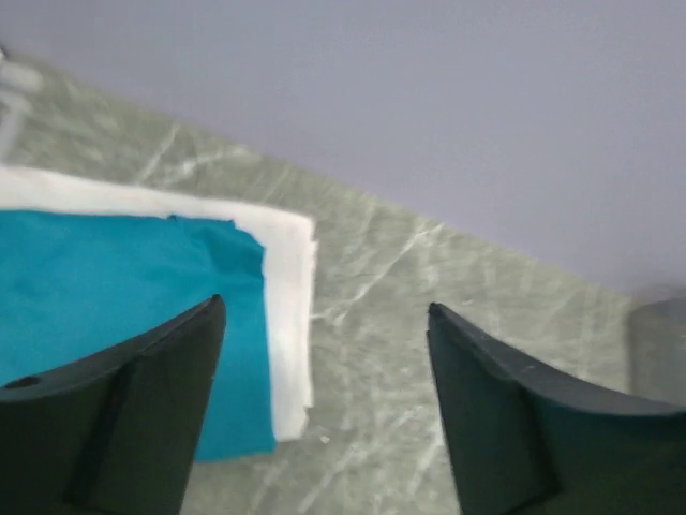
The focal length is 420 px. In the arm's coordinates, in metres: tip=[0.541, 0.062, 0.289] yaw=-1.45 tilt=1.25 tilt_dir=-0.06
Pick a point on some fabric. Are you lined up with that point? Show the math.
Fabric: at (89, 281)
Where the gripper would land if lowered vertically: (193, 360)
Offset right in the image ≈ -0.089 m
Offset up in the image ≈ 0.049 m
Image right, in the arm's axes = (cos(yaw), sin(yaw)) = (cos(-1.45), sin(-1.45)) = (0.121, -0.993)
Image up, in the arm's axes = (-sin(yaw), cos(yaw)) = (0.993, 0.121)
Move = offset right * image right + offset up * image up = -0.089 * (0.121, -0.993) + 0.049 * (0.993, 0.121) = (0.038, 0.094) m
Goal = tip + move = (0.541, 0.062) + (0.038, 0.094) = (0.579, 0.156) m
Distance to move = sqrt(0.038^2 + 0.094^2) = 0.101 m
Lined up (within 0.02 m)? 0.101 >= 0.02, so no
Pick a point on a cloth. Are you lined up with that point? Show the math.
Cloth: at (284, 233)
Where the gripper would land if lowered vertically: (193, 360)
Offset right in the image ≈ 0.068 m
Offset up in the image ≈ 0.126 m
Image right, in the arm's axes = (cos(yaw), sin(yaw)) = (cos(-1.45), sin(-1.45)) = (0.121, -0.993)
Image up, in the arm's axes = (-sin(yaw), cos(yaw)) = (0.993, 0.121)
Move = offset right * image right + offset up * image up = 0.068 * (0.121, -0.993) + 0.126 * (0.993, 0.121) = (0.133, -0.052) m
Goal = tip + move = (0.541, 0.062) + (0.133, -0.052) = (0.674, 0.010) m
Distance to move = sqrt(0.133^2 + (-0.052)^2) = 0.143 m
Lined up (within 0.02 m)? 0.143 >= 0.02, so no
